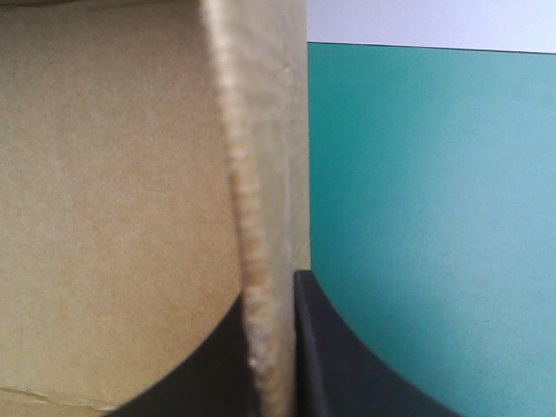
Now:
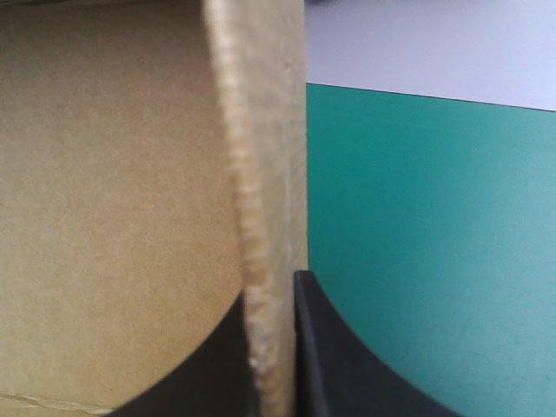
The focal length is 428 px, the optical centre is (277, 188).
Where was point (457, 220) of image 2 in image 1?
[378, 194]
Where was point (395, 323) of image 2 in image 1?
hidden
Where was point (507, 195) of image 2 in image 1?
[431, 160]
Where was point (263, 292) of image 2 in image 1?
moved
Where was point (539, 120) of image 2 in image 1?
[460, 66]
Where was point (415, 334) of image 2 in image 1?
hidden
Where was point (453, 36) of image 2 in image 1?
out of view
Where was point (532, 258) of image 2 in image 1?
[462, 233]
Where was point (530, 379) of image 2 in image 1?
[470, 379]
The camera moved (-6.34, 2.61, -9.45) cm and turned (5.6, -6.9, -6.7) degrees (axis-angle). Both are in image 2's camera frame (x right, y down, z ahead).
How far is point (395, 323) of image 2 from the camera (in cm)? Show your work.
In image 1: hidden, so can't triangulate
Depth: about 48.3 cm
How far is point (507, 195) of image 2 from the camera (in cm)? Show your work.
In image 1: (431, 160)
Lens distortion: small
With the camera's turn undone = (431, 160) rotated by (-5.6, 6.9, 6.7) degrees = (492, 224)
Parallax in y = 224 - 195 = 29 px
Pixels from centre = 224 - 188 = 36 px
Depth = (focal length * move down - pixels from centre * move ahead) / parallax = (428 * 2.61 - 36 * (-9.45)) / 29 = (1117.08 - (-340.2)) / 29 = 1457.28 / 29 = 50.3 cm
